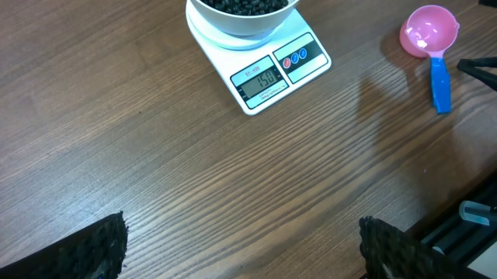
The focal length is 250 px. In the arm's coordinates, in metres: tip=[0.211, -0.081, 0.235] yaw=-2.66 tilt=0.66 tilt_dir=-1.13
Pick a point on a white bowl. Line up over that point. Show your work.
White bowl: pixel (242, 25)
Going straight down, the gripper lands at: (242, 202)
Error right in the picture ≈ -0.004 m
Error up in the picture ≈ 0.204 m
Picture right, in the arm's axes = (cos(yaw), sin(yaw)) = (cos(-2.66), sin(-2.66)) = (-0.886, -0.463)
Picture up, in the arm's axes = (-sin(yaw), cos(yaw)) = (0.463, -0.886)
Move = error right × picture right + error up × picture up = -0.004 × (-0.886, -0.463) + 0.204 × (0.463, -0.886) = (0.098, -0.179) m
Target = tip + move = (0.211, -0.081) + (0.098, -0.179) = (0.309, -0.260) m
Distance to move = √(0.098² + (-0.179)²) = 0.204 m
Lined up before the move (within 0.02 m)? 0.204 ≥ 0.02, so no
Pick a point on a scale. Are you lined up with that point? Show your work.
Scale: pixel (266, 63)
Going straight down, the gripper lands at: (242, 202)
Error right in the picture ≈ 0.030 m
Error up in the picture ≈ 0.192 m
Picture right, in the arm's axes = (cos(yaw), sin(yaw)) = (cos(-2.66), sin(-2.66)) = (-0.886, -0.463)
Picture up, in the arm's axes = (-sin(yaw), cos(yaw)) = (0.463, -0.886)
Move = error right × picture right + error up × picture up = 0.030 × (-0.886, -0.463) + 0.192 × (0.463, -0.886) = (0.062, -0.184) m
Target = tip + move = (0.211, -0.081) + (0.062, -0.184) = (0.273, -0.265) m
Distance to move = √(0.062² + (-0.184)²) = 0.194 m
Lined up (within 0.02 m)? 0.194 ≥ 0.02, so no
